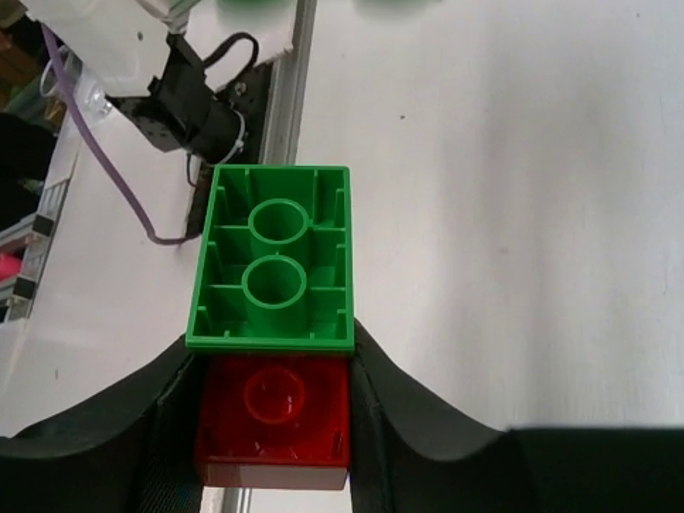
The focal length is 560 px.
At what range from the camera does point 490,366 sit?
345mm

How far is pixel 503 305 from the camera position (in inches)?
13.92

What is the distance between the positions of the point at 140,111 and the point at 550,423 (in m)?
0.41

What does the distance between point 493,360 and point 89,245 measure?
0.62m

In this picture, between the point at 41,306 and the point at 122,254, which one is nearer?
the point at 122,254

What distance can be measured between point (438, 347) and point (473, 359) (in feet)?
0.09

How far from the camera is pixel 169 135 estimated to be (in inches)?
20.27

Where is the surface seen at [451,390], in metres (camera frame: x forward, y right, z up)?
(0.354, 0.069, -0.085)

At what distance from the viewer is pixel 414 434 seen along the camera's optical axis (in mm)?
74

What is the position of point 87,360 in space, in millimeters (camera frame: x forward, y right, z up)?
(655, -312, -127)

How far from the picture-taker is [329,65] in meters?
0.56

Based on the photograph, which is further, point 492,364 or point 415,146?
point 415,146

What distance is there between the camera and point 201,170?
608 millimetres

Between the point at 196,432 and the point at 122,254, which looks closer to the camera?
the point at 196,432

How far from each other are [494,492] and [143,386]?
7.1 centimetres

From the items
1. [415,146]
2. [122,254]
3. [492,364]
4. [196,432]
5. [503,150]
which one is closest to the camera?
[196,432]

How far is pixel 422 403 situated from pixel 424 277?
0.31 m

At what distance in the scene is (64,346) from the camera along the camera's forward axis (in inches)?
27.91

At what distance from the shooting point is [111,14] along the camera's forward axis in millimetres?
411

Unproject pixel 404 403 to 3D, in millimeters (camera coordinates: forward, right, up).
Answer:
(91, 10, -24)

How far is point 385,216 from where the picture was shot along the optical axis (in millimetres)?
440

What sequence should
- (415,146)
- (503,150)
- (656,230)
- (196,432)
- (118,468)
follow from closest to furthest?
(118,468) → (196,432) → (656,230) → (503,150) → (415,146)

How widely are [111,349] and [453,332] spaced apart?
43.2cm
